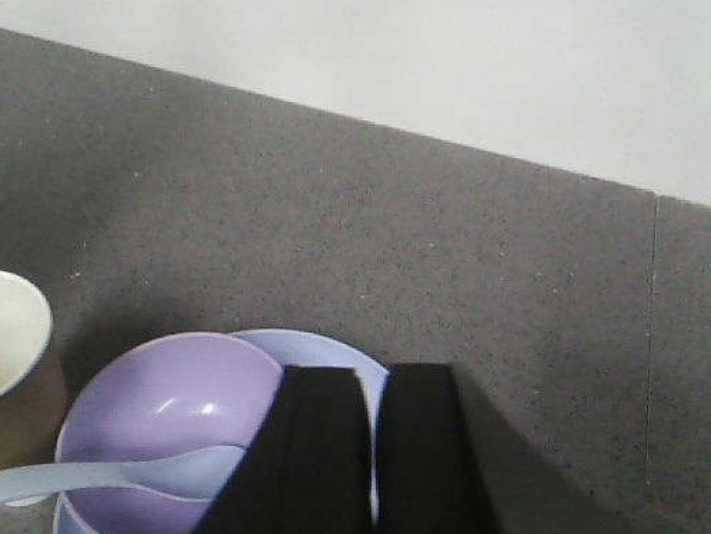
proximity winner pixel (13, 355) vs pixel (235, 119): pixel (13, 355)
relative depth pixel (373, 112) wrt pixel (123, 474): 288 millimetres
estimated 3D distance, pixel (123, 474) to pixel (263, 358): 99 millimetres
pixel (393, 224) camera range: 597 millimetres
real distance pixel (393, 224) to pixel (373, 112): 146 millimetres
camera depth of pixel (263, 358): 433 millimetres
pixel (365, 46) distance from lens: 631 millimetres
